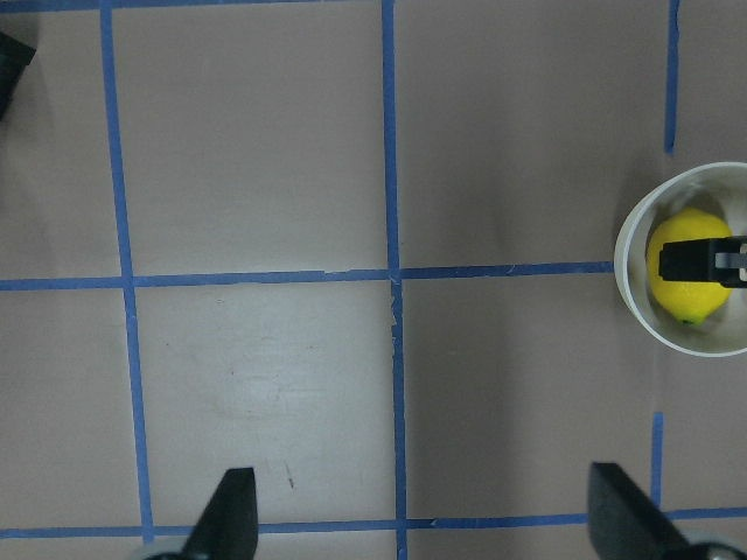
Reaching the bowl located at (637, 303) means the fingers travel 20.6cm right, 0.5cm up and 30.0cm forward.
